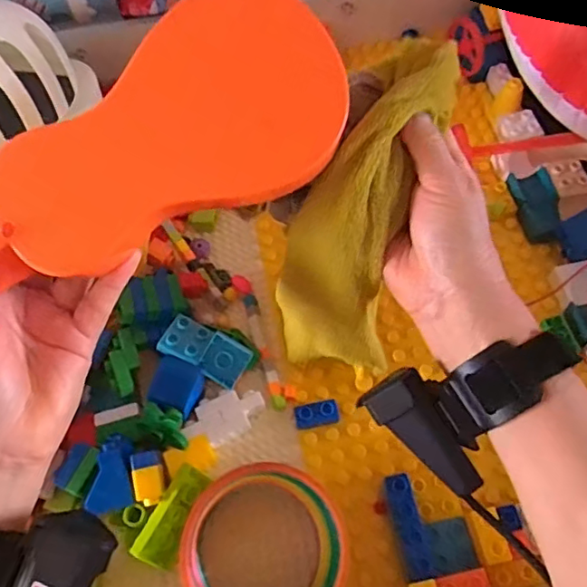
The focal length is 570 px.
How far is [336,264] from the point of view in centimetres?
32.1

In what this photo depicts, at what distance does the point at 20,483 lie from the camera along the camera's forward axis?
0.957 feet

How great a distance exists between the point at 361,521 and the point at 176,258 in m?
0.25

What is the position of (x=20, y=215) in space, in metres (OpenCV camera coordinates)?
(-0.126, -0.036, 0.263)

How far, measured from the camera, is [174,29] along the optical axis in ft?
0.85

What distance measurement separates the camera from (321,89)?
0.868 feet

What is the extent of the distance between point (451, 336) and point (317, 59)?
0.16 m

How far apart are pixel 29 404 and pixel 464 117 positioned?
1.539 feet

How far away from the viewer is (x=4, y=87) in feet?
1.25

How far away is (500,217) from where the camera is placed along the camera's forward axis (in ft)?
1.60

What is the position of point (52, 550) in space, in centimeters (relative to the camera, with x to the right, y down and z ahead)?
(-11.7, 12.5, 27.7)

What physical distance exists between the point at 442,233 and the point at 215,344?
0.19 m

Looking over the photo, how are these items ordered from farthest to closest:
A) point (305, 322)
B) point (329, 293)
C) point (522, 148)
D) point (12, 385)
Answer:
point (522, 148), point (305, 322), point (329, 293), point (12, 385)

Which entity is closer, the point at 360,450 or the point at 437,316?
the point at 437,316

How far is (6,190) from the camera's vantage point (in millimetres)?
260

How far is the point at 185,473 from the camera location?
0.38m

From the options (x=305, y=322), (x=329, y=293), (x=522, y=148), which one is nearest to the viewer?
(x=329, y=293)

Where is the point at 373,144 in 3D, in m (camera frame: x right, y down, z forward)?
(0.042, -0.078, 0.298)

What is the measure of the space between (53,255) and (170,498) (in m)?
0.18

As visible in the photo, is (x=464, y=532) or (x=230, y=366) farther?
(x=230, y=366)

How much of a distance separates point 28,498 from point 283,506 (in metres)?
0.16

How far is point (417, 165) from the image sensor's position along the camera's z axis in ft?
1.03

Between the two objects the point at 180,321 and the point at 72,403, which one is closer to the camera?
the point at 72,403
